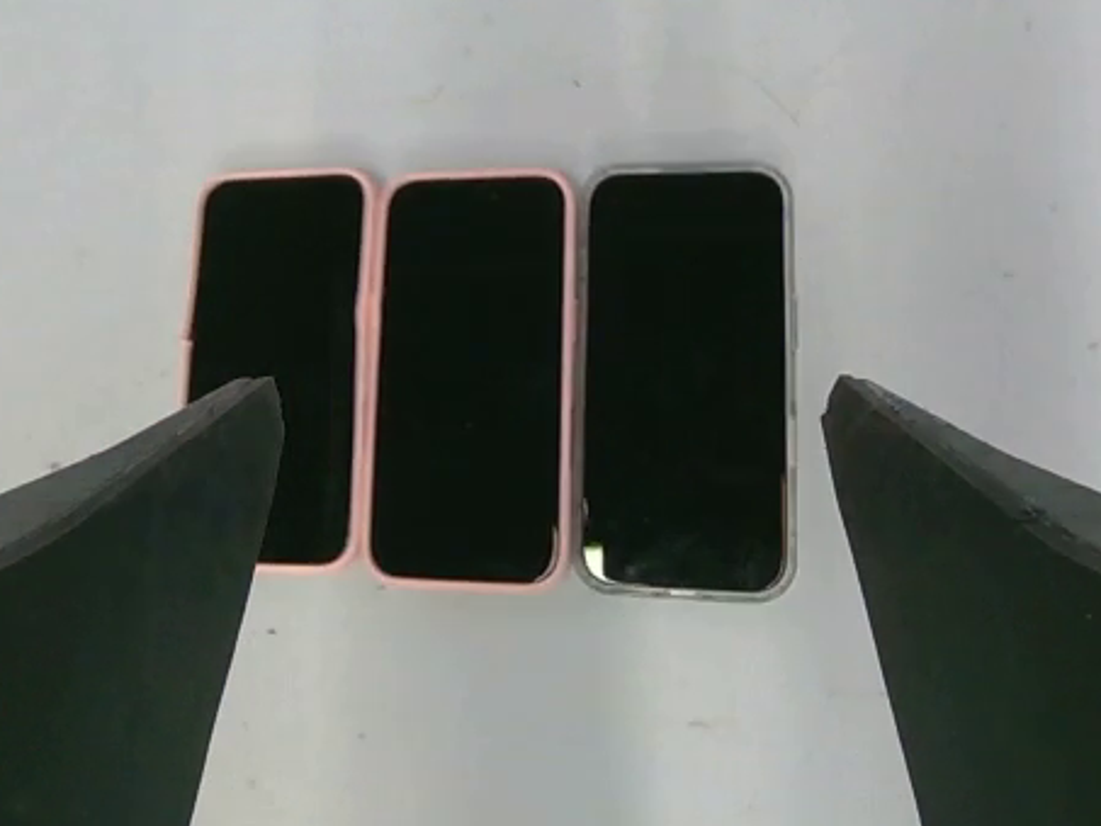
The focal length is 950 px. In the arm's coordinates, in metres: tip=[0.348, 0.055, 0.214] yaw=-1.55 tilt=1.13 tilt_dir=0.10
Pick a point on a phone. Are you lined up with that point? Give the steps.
Phone: at (475, 314)
Spot straight below the gripper: (657, 465)
Gap right in the picture ≈ -0.065 m
Gap up in the picture ≈ 0.056 m
Picture right, in the arm's axes = (cos(yaw), sin(yaw)) = (cos(-1.55), sin(-1.55)) = (0.021, -1.000)
Picture up, in the arm's axes = (-sin(yaw), cos(yaw)) = (1.000, 0.021)
Move = gap right × picture right + gap up × picture up = -0.065 × (0.021, -1.000) + 0.056 × (1.000, 0.021) = (0.055, 0.066) m
Target = tip + move = (0.348, 0.055) + (0.055, 0.066) = (0.403, 0.121) m
Length of the move = √(0.055² + 0.066²) = 0.086 m
Lined up (within 0.02 m)? 0.086 ≥ 0.02, so no
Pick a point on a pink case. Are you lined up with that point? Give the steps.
Pink case: at (494, 173)
Spot straight below the gripper: (657, 465)
Gap right in the picture ≈ -0.058 m
Gap up in the picture ≈ 0.111 m
Picture right, in the arm's axes = (cos(yaw), sin(yaw)) = (cos(-1.55), sin(-1.55)) = (0.021, -1.000)
Picture up, in the arm's axes = (-sin(yaw), cos(yaw)) = (1.000, 0.021)
Move = gap right × picture right + gap up × picture up = -0.058 × (0.021, -1.000) + 0.111 × (1.000, 0.021) = (0.110, 0.060) m
Target = tip + move = (0.348, 0.055) + (0.110, 0.060) = (0.458, 0.115) m
Length of the move = √(0.110² + 0.060²) = 0.125 m
Lined up (within 0.02 m)? 0.125 ≥ 0.02, so no
